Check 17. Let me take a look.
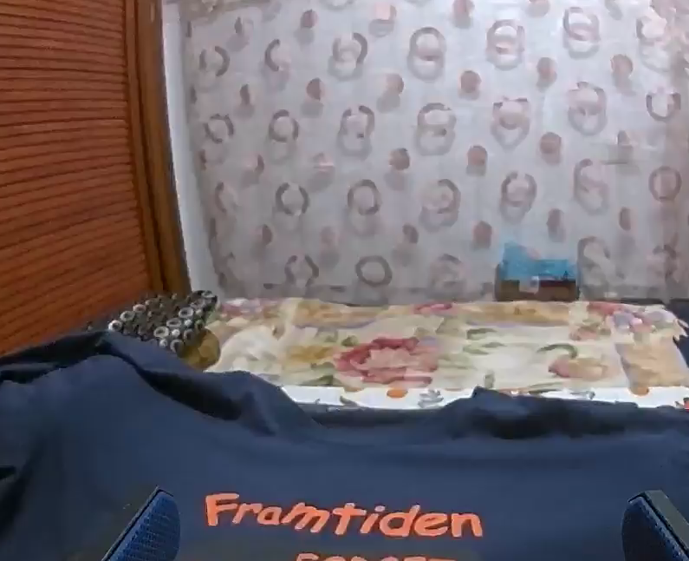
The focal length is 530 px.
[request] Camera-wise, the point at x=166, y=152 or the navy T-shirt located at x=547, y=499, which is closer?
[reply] navy T-shirt located at x=547, y=499
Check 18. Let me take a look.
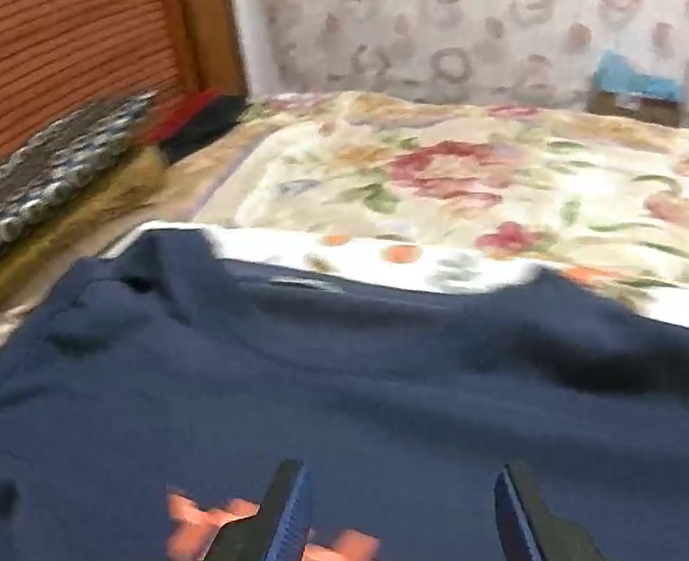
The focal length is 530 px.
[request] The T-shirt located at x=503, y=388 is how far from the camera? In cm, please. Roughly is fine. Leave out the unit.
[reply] 21
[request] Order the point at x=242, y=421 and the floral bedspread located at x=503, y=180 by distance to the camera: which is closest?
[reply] point at x=242, y=421
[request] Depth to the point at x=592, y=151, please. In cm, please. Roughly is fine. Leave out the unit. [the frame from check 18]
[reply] 104
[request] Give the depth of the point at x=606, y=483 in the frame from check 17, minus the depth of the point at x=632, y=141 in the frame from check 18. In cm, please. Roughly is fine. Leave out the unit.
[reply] -74
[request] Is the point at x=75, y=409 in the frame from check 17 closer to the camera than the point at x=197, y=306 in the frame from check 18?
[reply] no
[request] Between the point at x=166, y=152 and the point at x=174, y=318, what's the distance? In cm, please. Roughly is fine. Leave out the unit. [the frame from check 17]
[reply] 201
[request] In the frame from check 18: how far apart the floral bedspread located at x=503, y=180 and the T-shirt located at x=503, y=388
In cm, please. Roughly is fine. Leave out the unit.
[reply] 84
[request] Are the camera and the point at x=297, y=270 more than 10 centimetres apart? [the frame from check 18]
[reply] yes
